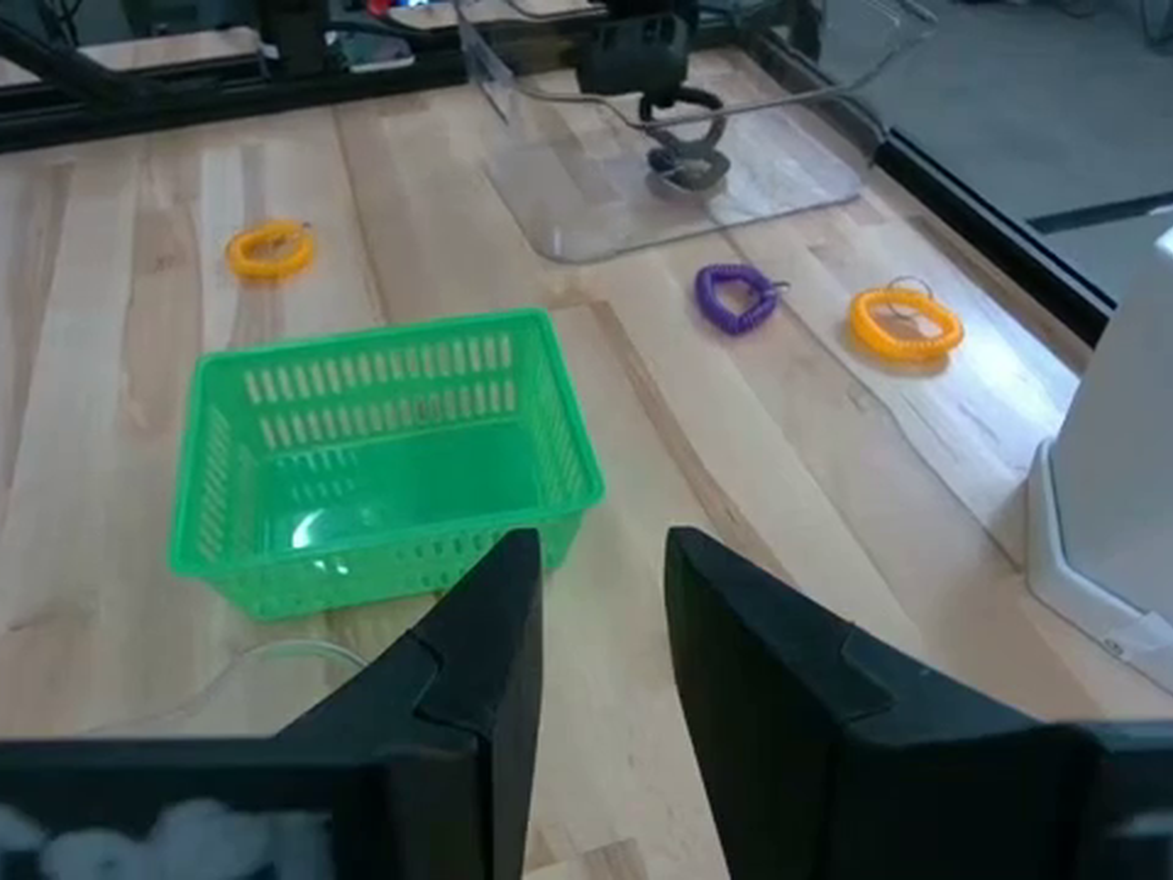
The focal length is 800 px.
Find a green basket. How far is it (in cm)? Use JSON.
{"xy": [387, 443], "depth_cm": 37.4}
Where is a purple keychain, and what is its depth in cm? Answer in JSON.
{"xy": [724, 272], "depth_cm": 45.6}
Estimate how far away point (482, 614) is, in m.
0.078
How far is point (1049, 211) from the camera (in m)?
2.112
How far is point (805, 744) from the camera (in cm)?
6.6
